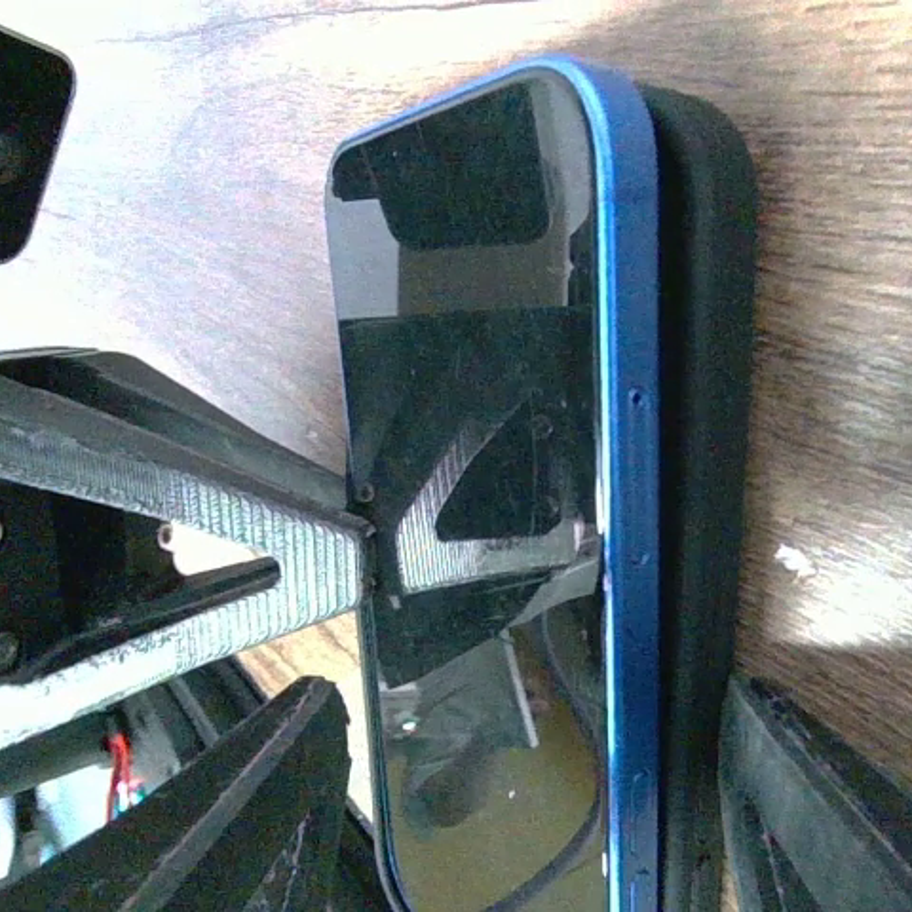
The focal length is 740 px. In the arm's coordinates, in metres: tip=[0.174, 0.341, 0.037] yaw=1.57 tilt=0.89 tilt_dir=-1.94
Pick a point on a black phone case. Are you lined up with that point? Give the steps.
Black phone case: pixel (707, 185)
Going straight down, the gripper lands at: (553, 714)
Offset right in the image ≈ 0.019 m
Offset up in the image ≈ 0.064 m
Image right, in the arm's axes = (cos(yaw), sin(yaw)) = (cos(1.57), sin(1.57)) = (0.001, 1.000)
Image up, in the arm's axes = (-sin(yaw), cos(yaw)) = (-1.000, 0.001)
Move = offset right * image right + offset up * image up = 0.019 * (0.001, 1.000) + 0.064 * (-1.000, 0.001) = (-0.064, 0.019) m
Target = tip + move = (0.174, 0.341) + (-0.064, 0.019) = (0.110, 0.360) m
Length of the move = sqrt((-0.064)^2 + 0.019^2) = 0.067 m
Lined up (within 0.02 m)? 0.067 >= 0.02, so no
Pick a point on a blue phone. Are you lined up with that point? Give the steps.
Blue phone: pixel (493, 217)
Going straight down, the gripper lands at: (553, 714)
Offset right in the image ≈ -0.006 m
Offset up in the image ≈ 0.063 m
Image right, in the arm's axes = (cos(yaw), sin(yaw)) = (cos(1.57), sin(1.57)) = (0.001, 1.000)
Image up, in the arm's axes = (-sin(yaw), cos(yaw)) = (-1.000, 0.001)
Move = offset right * image right + offset up * image up = -0.006 * (0.001, 1.000) + 0.063 * (-1.000, 0.001) = (-0.063, -0.006) m
Target = tip + move = (0.174, 0.341) + (-0.063, -0.006) = (0.111, 0.335) m
Length of the move = sqrt((-0.063)^2 + (-0.006)^2) = 0.063 m
Lined up (within 0.02 m)? 0.063 >= 0.02, so no
